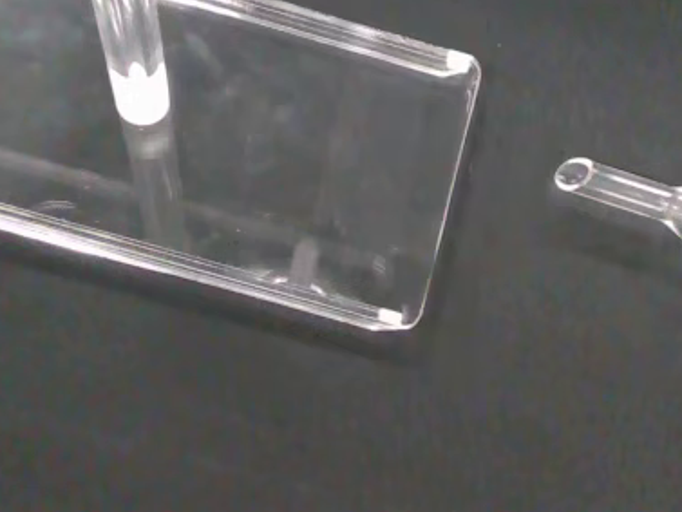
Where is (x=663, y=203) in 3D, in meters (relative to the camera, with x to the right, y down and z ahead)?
(0.101, -0.017, 0.345)

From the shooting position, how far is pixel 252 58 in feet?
1.162

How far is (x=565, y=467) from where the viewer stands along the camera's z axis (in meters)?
0.321

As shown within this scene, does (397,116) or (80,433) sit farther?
(397,116)

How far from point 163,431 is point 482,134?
13.6cm

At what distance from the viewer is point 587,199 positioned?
350 millimetres

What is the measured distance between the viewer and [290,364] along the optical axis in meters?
0.324

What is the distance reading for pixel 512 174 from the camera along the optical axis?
351 millimetres

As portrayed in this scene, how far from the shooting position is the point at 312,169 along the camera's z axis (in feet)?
1.128

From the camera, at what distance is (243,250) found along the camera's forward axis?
1.093 feet

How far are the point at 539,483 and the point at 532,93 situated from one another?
12.7 cm

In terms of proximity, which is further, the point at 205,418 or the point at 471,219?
the point at 471,219

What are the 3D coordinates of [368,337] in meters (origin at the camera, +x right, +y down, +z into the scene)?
(0.008, 0.024, 0.329)

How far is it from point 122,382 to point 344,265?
0.241 feet

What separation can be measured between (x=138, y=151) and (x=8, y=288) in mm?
56

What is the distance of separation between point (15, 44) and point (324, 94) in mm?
97

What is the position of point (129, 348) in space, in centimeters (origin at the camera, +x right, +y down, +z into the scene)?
(-6.1, 2.7, 32.1)

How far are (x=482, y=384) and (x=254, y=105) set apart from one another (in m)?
0.112

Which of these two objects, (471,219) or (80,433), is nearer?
(80,433)

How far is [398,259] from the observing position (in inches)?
13.25

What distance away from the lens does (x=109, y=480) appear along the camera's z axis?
0.309 metres
